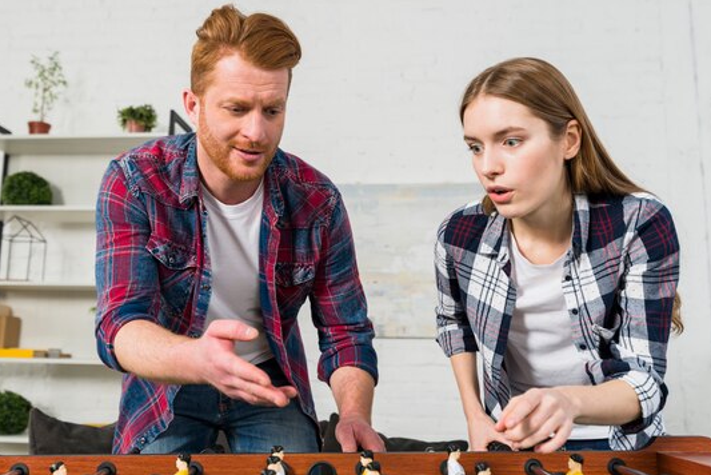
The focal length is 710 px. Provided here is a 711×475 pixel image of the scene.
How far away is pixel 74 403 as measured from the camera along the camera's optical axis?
3.53m

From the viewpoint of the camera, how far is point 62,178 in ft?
12.2

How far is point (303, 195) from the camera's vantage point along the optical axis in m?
1.74

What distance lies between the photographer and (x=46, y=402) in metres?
3.54

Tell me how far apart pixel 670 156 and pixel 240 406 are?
9.07 ft

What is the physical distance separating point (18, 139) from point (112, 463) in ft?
9.48

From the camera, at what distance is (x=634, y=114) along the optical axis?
3619 millimetres

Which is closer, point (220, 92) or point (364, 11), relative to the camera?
point (220, 92)

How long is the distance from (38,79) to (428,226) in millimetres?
2283

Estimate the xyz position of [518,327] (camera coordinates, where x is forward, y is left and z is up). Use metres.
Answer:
(1.60, -0.37, -0.20)

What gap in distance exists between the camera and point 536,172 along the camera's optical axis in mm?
1444

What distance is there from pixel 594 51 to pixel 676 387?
1.73 metres

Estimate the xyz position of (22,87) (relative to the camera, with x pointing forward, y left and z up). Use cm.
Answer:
(388, 184, 83)

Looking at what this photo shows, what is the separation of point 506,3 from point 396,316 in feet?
5.73

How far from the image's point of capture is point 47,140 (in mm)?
3516

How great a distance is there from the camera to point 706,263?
137 inches

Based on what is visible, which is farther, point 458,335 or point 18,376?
point 18,376

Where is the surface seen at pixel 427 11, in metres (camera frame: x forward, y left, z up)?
(3.78, -0.38, 1.20)

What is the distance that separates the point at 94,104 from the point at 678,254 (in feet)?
10.6

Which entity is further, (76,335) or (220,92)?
(76,335)

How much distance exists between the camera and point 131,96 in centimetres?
383
